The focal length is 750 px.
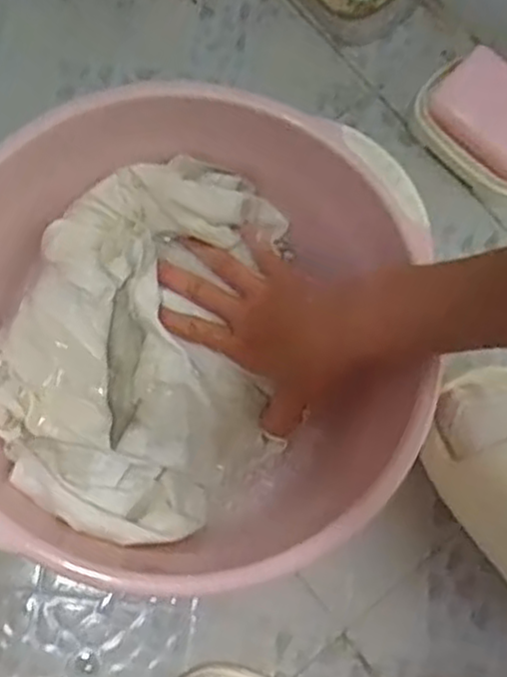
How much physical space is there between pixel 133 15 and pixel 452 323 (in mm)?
405

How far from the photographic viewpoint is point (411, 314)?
16.77 inches

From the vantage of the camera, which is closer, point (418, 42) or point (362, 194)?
point (362, 194)

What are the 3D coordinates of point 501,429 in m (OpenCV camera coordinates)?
(0.166, 0.062, 0.542)

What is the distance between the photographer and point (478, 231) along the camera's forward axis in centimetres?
63.0

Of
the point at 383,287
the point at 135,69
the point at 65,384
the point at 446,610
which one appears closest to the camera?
the point at 383,287

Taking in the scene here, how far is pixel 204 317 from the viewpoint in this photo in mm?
530

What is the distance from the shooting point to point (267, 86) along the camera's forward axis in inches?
25.36

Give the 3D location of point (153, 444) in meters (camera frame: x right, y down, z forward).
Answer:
(-0.066, 0.069, 0.483)

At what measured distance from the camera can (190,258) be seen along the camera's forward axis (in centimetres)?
54.4

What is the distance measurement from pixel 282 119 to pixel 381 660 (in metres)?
0.373

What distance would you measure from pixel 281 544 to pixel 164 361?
13.9cm

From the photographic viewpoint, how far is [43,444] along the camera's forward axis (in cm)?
47.3

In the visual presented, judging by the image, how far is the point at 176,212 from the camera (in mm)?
519

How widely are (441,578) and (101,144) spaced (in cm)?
38.9

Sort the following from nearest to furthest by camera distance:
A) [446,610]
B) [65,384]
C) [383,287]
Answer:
[383,287], [65,384], [446,610]

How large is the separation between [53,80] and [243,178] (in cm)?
20.7

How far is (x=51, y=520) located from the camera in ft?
1.438

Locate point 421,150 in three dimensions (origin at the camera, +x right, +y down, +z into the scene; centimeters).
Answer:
(13.6, -15.6, 64.6)

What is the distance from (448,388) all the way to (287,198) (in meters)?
0.177

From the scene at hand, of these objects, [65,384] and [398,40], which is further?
[398,40]

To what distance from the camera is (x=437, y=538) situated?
0.560 metres

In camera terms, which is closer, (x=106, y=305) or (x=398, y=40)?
(x=106, y=305)
